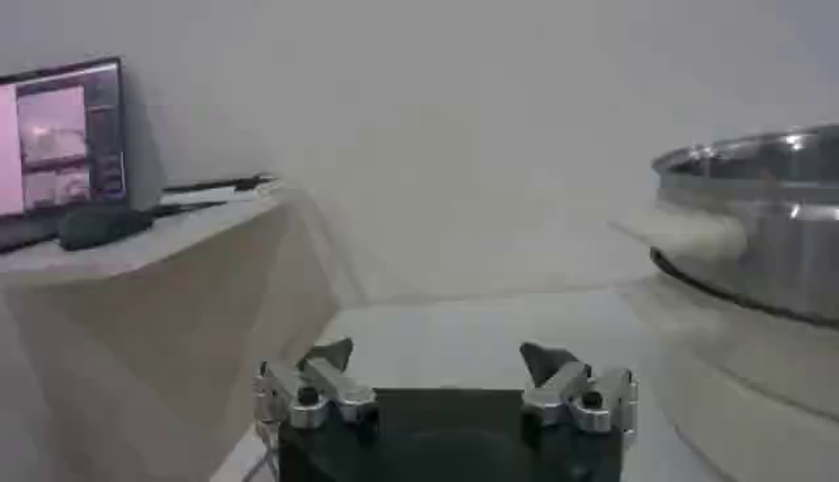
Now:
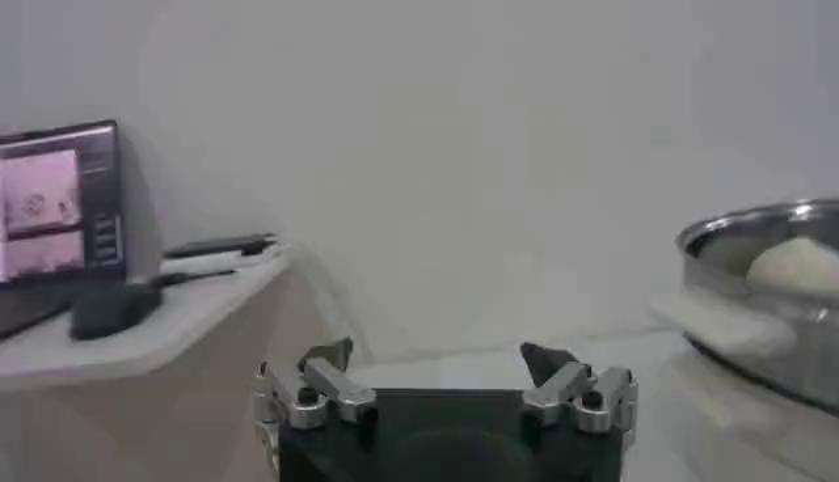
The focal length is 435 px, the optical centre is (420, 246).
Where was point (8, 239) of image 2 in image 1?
[23, 172]
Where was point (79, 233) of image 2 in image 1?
[86, 167]
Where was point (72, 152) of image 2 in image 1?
[79, 89]
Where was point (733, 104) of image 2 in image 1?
[747, 38]
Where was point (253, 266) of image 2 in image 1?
[244, 201]
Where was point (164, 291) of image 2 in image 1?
[157, 220]
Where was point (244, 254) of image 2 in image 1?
[236, 190]
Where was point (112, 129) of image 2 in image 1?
[116, 66]
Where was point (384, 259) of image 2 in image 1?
[376, 201]
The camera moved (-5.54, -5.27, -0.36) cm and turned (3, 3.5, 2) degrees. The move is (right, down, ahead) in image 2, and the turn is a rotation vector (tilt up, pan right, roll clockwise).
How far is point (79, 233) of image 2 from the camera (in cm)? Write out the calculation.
In image 1: (86, 167)
Lens distortion: small
Corrected for the turn = (86, 167) rotated by (-3, -3.5, -2) degrees = (42, 200)
Shift in x = 42 - 79 = -37 px
Pixels from centre = 42 - 420 = -378 px
Depth = (focal length * move right - pixels from centre * move ahead) / shift = (435 * (-5.54) - (-378) * (-0.36)) / (-37) = (-2409.9 - 136.08) / (-37) = -2545.98 / (-37) = 68.8 cm
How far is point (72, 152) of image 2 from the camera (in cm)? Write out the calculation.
In image 1: (79, 89)
Lens distortion: small
Corrected for the turn = (79, 89) rotated by (-3, -3.5, -2) degrees = (35, 120)
Shift in x = 35 - 72 = -37 px
Pixels from centre = 35 - 420 = -385 px
Depth = (focal length * move right - pixels from centre * move ahead) / shift = (435 * (-5.54) - (-385) * (-0.36)) / (-37) = (-2409.9 - 138.6) / (-37) = -2548.5 / (-37) = 68.9 cm
